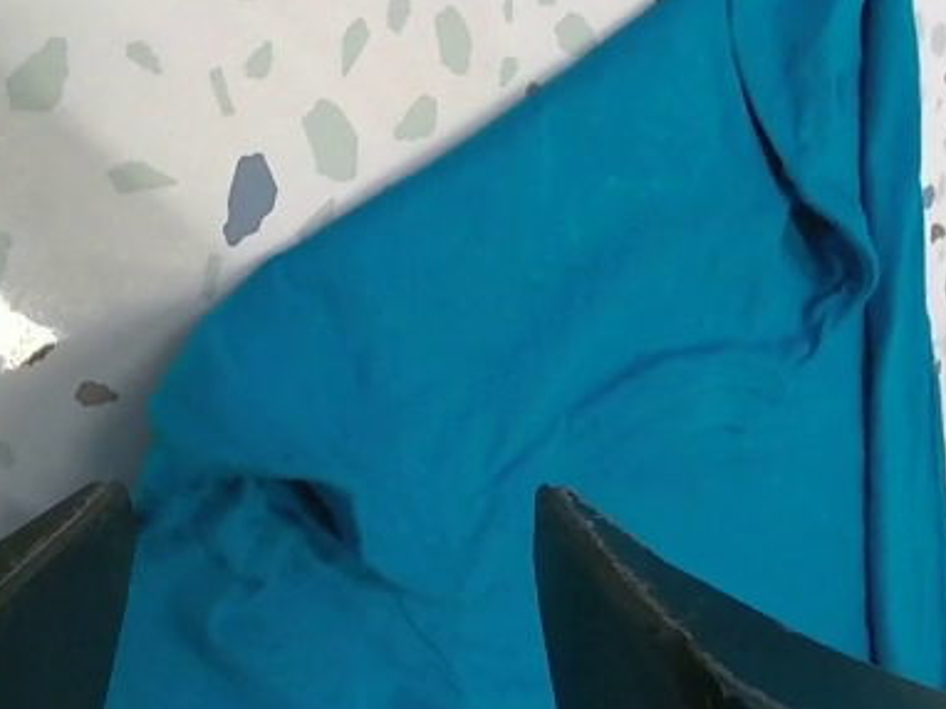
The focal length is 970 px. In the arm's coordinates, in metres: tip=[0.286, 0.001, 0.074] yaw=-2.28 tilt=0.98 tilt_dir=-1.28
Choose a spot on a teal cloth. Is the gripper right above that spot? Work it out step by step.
Teal cloth: pixel (645, 298)
Going straight down, the gripper lands at: (125, 440)
Error right in the image ~ 0.181 m
Error up in the image ~ 0.029 m
Image right, in the arm's axes = (cos(yaw), sin(yaw)) = (cos(-2.28), sin(-2.28)) = (-0.651, -0.759)
Image up, in the arm's axes = (-sin(yaw), cos(yaw)) = (0.759, -0.651)
Move = error right * image right + error up * image up = 0.181 * (-0.651, -0.759) + 0.029 * (0.759, -0.651) = (-0.096, -0.156) m
Goal = tip + move = (0.286, 0.001) + (-0.096, -0.156) = (0.190, -0.155) m
Length of the move = sqrt((-0.096)**2 + (-0.156)**2) = 0.183 m
Lined up (within 0.02 m)? 0.183 >= 0.02, so no
